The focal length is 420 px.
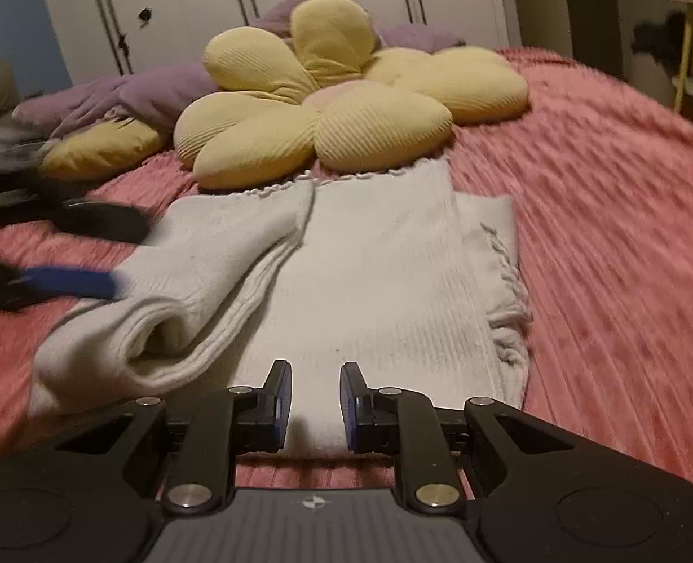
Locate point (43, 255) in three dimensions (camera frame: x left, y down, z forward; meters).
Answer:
(0.415, -0.034, 0.469)

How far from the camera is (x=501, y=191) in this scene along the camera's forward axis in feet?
1.012

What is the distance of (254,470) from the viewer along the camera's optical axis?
0.161m

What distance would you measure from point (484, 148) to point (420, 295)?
22.3 centimetres

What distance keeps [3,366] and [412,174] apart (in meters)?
0.420

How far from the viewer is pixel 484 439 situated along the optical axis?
7.6 cm

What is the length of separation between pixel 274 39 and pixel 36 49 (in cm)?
210.2

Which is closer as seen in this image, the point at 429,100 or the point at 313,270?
the point at 313,270

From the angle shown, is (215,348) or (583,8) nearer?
(215,348)

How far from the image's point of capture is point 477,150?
0.383 metres

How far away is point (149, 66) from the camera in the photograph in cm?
190.5

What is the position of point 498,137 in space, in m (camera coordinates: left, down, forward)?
(-0.161, -0.148, 0.402)

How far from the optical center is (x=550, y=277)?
0.734 ft

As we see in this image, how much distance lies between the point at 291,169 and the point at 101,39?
88.72 inches

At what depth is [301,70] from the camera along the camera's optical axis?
0.628 meters

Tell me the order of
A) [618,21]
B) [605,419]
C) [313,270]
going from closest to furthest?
[605,419]
[313,270]
[618,21]

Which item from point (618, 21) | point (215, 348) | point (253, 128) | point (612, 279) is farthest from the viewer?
point (618, 21)

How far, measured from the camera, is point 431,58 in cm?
58.0

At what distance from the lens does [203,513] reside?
0.170ft

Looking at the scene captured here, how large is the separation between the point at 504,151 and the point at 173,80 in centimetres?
63.9

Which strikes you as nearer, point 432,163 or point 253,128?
point 432,163

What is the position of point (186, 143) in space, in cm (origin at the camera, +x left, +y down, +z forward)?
(23.6, -20.6, 57.2)

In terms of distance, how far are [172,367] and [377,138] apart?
310 millimetres
